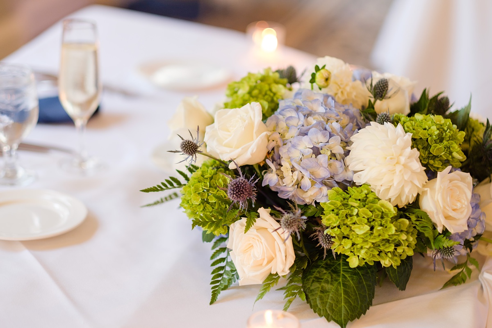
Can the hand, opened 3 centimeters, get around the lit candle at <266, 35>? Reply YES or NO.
NO.

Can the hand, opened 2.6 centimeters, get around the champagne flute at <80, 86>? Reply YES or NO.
NO.

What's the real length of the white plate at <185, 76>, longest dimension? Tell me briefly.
Looks like 16.1 centimeters.

